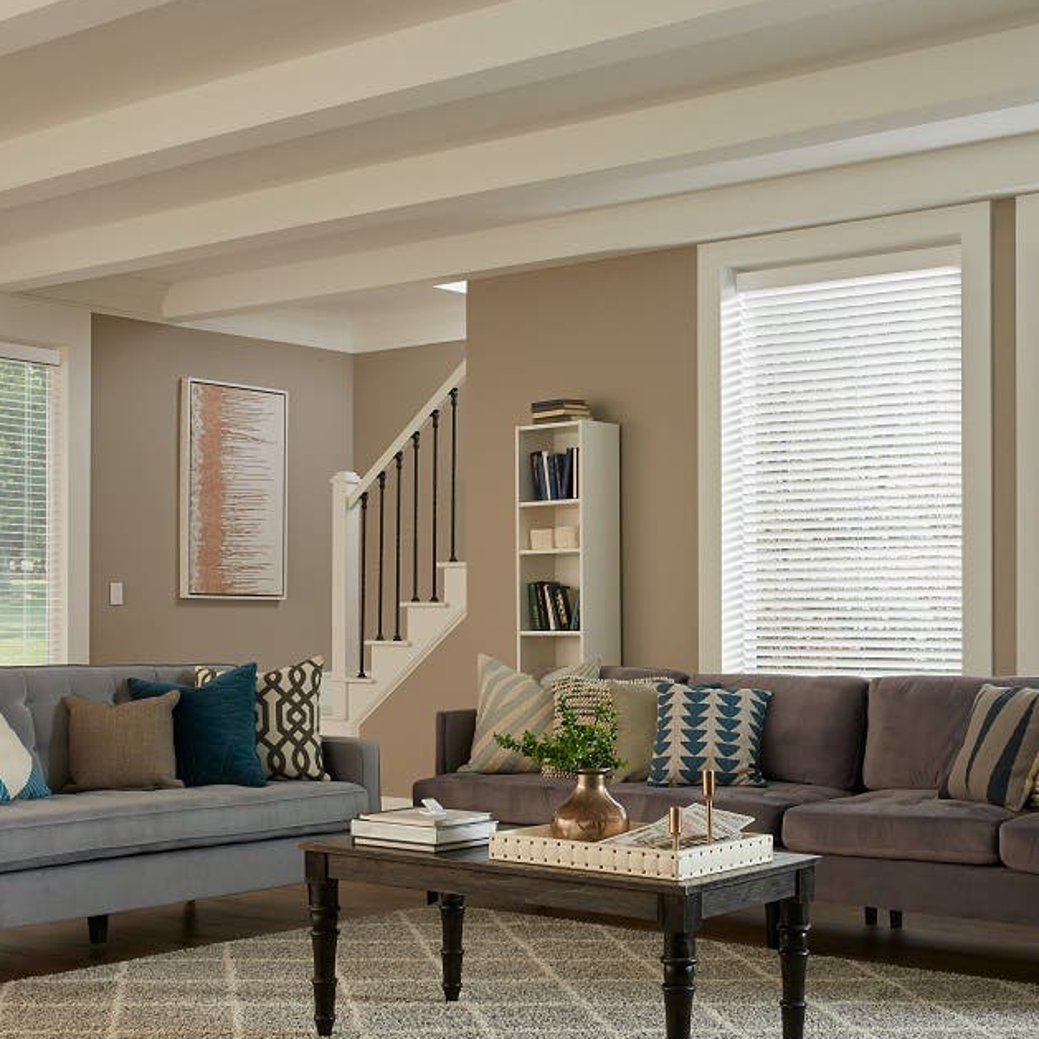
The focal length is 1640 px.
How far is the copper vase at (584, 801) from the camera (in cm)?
387.7
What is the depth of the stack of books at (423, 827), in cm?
402.7
